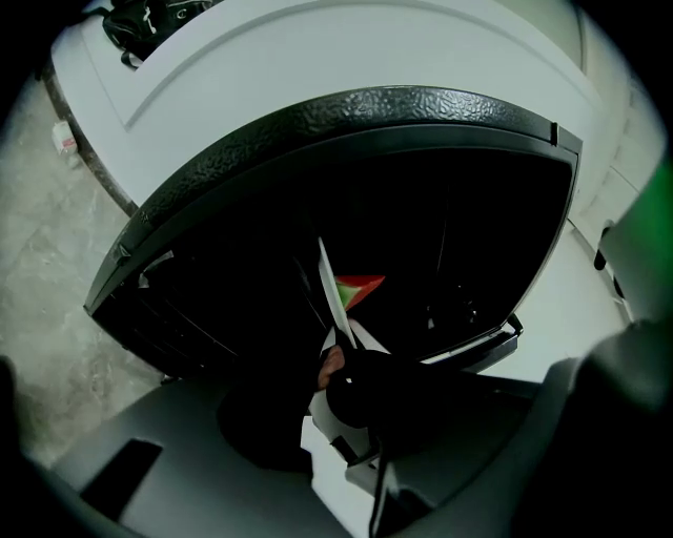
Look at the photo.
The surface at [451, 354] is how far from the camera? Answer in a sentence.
The camera is separated from the surface at [451, 354] by 9.5 inches.

